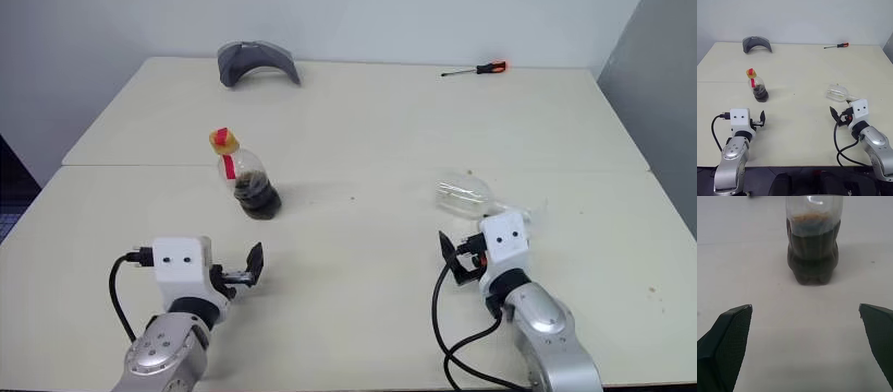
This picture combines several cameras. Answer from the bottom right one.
Which of these two is further from the camera: the point at <872, 339>, the point at <804, 260>? Format: JSON
Answer: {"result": "point at <804, 260>"}
Estimate how far from the lens the drink at pixel <812, 253> is. (Unit: inches) Format: JSON
Answer: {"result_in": 6.4}
Work out how far the point at <748, 325> is from the camera's viewpoint. (Unit: inches) Format: JSON
Answer: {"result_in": 3.8}
